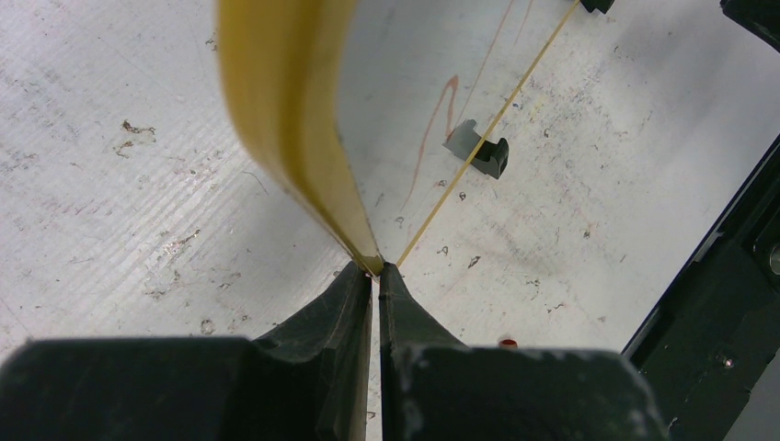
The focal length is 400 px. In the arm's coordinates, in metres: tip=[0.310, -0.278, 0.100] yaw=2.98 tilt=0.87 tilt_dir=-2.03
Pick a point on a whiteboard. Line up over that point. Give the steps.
Whiteboard: pixel (267, 266)
Going straight down, the gripper lands at: (330, 244)
Offset right in the picture ≈ -0.037 m
Offset up in the picture ≈ -0.011 m
Picture right, in the arm's axes = (cos(yaw), sin(yaw)) = (cos(2.98), sin(2.98)) = (-0.987, 0.161)
Picture up, in the arm's axes = (-sin(yaw), cos(yaw)) = (-0.161, -0.987)
Move = offset right × picture right + offset up × picture up = -0.037 × (-0.987, 0.161) + (-0.011) × (-0.161, -0.987) = (0.038, 0.005) m
Goal = tip + move = (0.310, -0.278) + (0.038, 0.005) = (0.348, -0.273) m
Length of the move = √(0.038² + 0.005²) = 0.038 m
Already lined up (within 0.02 m)? 0.038 ≥ 0.02, so no
